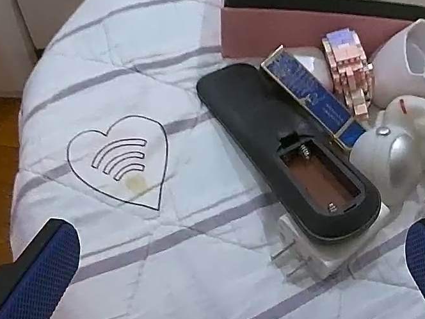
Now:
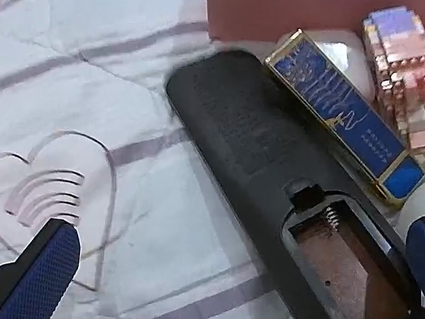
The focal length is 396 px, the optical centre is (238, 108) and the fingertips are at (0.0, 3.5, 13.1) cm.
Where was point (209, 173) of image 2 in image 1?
[228, 136]
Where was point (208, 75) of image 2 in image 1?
[223, 78]
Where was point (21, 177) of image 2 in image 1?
[101, 144]
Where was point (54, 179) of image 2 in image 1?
[126, 144]
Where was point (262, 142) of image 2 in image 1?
[261, 113]
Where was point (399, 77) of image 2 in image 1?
[343, 70]
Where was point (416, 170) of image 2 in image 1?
[360, 129]
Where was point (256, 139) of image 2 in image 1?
[257, 112]
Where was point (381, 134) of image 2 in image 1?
[335, 107]
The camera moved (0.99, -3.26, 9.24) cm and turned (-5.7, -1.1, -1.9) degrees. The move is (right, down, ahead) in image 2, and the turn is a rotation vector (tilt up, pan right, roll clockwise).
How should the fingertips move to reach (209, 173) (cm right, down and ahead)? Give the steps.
In image 1: (228, 136)
Lens distortion: small
Corrected for the turn = (228, 136) rotated by (5.7, 1.1, 1.9) degrees = (235, 96)
Shift in y = 96 - 173 = -77 px
Pixels from centre = 96 - 108 = -12 px
Depth = (focal length * move down - pixels from centre * move ahead) / shift = (396 * (-3.26) - (-12) * 9.24) / (-77) = (-1290.96 - (-110.88)) / (-77) = -1180.08 / (-77) = 15.3 cm
Right of the camera = (x - centre x) * depth / focal length = (209 - 238) * 15.3 / 396 = -1.1 cm
Down from the camera = (y - centre y) * depth / focal length = (173 - 108) * 15.3 / 396 = 2.5 cm
Offset = (right, down, depth) - fingertips = (-1.1, 2.5, 15.3) - (0.0, 3.5, 13.1) = (-1.1, -1.0, 2.2) cm
Would the fingertips close on that exact spot? no
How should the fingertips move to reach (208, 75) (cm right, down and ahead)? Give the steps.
In image 1: (223, 78)
Lens distortion: small
Corrected for the turn = (223, 78) rotated by (5.7, 1.1, 1.9) degrees = (232, 38)
Shift in y = 38 - 75 = -37 px
Pixels from centre = 38 - 108 = -70 px
Depth = (focal length * move down - pixels from centre * move ahead) / shift = (396 * (-3.26) - (-70) * 9.24) / (-37) = (-1290.96 - (-646.8)) / (-37) = -644.16 / (-37) = 17.4 cm
Right of the camera = (x - centre x) * depth / focal length = (208 - 238) * 17.4 / 396 = -1.3 cm
Down from the camera = (y - centre y) * depth / focal length = (75 - 108) * 17.4 / 396 = -1.4 cm
Offset = (right, down, depth) - fingertips = (-1.3, -1.4, 17.4) - (0.0, 3.5, 13.1) = (-1.3, -4.9, 4.3) cm
Would the fingertips close on that exact spot? no
